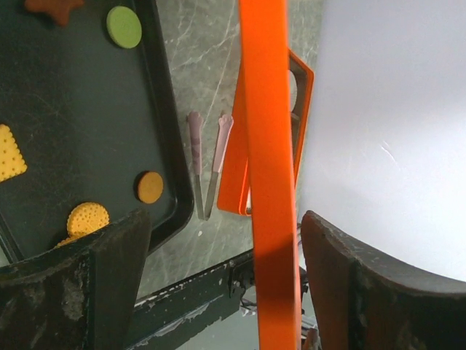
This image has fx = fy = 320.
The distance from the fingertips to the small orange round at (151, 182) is 0.299 m.
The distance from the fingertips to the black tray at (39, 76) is 0.266 m.
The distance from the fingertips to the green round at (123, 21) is 0.309 m.
